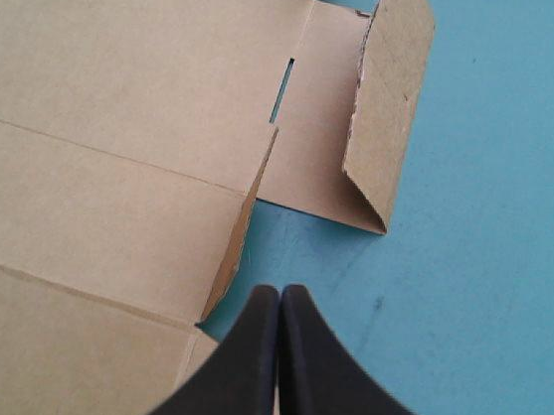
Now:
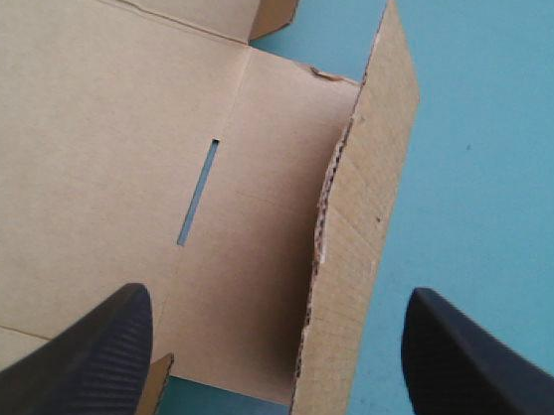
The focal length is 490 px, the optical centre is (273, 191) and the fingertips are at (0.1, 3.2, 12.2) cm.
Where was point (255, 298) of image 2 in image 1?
[322, 156]
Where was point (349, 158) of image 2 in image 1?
[378, 29]
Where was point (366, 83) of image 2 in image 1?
out of view
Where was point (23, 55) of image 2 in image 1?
[168, 12]
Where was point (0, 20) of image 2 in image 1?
out of view
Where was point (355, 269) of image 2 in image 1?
[388, 115]
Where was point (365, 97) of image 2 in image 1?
out of view
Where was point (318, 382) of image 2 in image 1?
[364, 158]
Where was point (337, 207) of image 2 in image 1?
[371, 57]
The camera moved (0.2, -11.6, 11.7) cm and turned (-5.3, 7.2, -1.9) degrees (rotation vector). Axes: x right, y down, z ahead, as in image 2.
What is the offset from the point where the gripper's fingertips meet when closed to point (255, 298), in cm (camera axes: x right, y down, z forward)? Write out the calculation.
Same point in image 1: (322, 156)
Lens distortion: small
Corrected for the turn = (322, 156) rotated by (5.3, -7.2, 1.9) degrees = (262, 111)
Shift in y = 111 - 298 = -187 px
Pixels from centre = 111 - 191 = -80 px
Depth = (focal length * move down - pixels from centre * move ahead) / shift = (490 * (-11.6) - (-80) * 11.7) / (-187) = (-5684 - (-936)) / (-187) = -4748 / (-187) = 25.4 cm
Right of the camera = (x - centre x) * depth / focal length = (255 - 273) * 25.4 / 490 = -0.9 cm
Down from the camera = (y - centre y) * depth / focal length = (298 - 191) * 25.4 / 490 = 5.5 cm
From the fingertips = (right, down, depth) - fingertips = (-0.9, 5.5, 25.4) - (0.1, 3.2, 12.2) = (-1.0, 2.3, 13.2) cm
Between the fingers? no
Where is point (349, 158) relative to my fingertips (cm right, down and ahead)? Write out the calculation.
Same point in image 1: (378, 29)
Lens distortion: small
Corrected for the turn = (378, 29) rotated by (5.3, -7.2, 1.9) degrees = (324, -17)
Shift in y = -17 - 158 = -175 px
Pixels from centre = -17 - 191 = -208 px
Depth = (focal length * move down - pixels from centre * move ahead) / shift = (490 * (-11.6) - (-208) * 11.7) / (-175) = (-5684 - (-2433.6)) / (-175) = -3250.4 / (-175) = 18.6 cm
Right of the camera = (x - centre x) * depth / focal length = (349 - 273) * 18.6 / 490 = 2.9 cm
Down from the camera = (y - centre y) * depth / focal length = (158 - 191) * 18.6 / 490 = -1.3 cm
From the fingertips = (right, down, depth) - fingertips = (2.9, -1.3, 18.6) - (0.1, 3.2, 12.2) = (2.8, -4.5, 6.4) cm
Between the fingers? no
